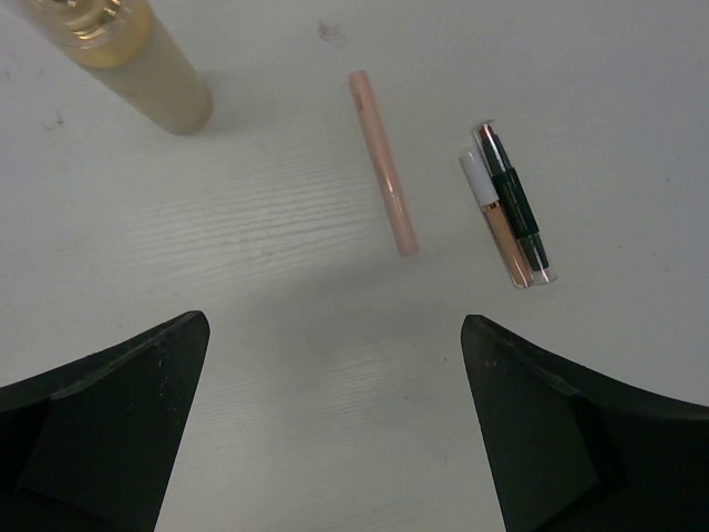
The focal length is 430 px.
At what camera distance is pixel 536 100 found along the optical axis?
12.14 inches

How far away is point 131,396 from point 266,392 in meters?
0.213

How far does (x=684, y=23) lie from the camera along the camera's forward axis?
0.313 metres

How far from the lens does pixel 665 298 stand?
0.321 m

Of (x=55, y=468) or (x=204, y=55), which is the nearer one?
(x=55, y=468)

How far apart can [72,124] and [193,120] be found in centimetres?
8.8

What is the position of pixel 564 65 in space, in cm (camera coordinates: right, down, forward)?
(15.4, -14.9, 30.9)

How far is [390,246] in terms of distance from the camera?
0.306 meters

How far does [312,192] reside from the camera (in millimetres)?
301

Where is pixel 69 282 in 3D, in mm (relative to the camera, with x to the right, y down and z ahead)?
(-192, 6, 292)

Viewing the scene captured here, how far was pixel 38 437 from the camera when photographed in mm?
71

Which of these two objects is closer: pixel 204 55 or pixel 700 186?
pixel 204 55

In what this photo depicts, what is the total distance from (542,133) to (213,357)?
283 millimetres

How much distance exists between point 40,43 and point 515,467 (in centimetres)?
36.4

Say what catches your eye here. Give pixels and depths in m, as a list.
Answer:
- beige-liquid bottle [121,55]: 0.179 m
- pink stick [382,161]: 0.299 m

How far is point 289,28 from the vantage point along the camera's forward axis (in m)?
0.295

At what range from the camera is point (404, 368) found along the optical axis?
0.311 metres

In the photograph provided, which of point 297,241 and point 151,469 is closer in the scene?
point 151,469
